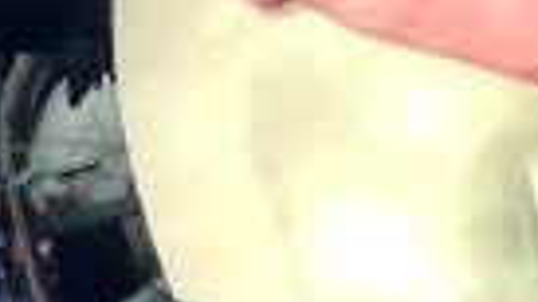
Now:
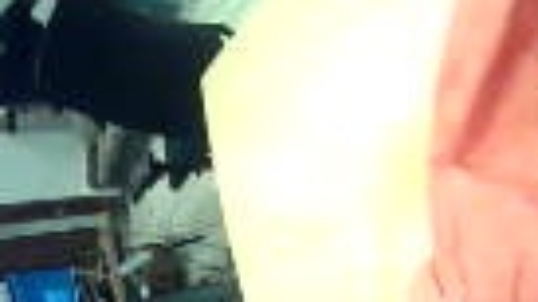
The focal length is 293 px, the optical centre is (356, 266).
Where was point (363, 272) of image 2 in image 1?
[224, 33]
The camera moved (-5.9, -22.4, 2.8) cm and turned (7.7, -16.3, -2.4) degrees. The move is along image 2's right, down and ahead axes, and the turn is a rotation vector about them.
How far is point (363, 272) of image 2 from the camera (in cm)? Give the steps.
In image 1: (224, 33)
Lens distortion: too large to triangulate
Depth ~ 27.7 cm
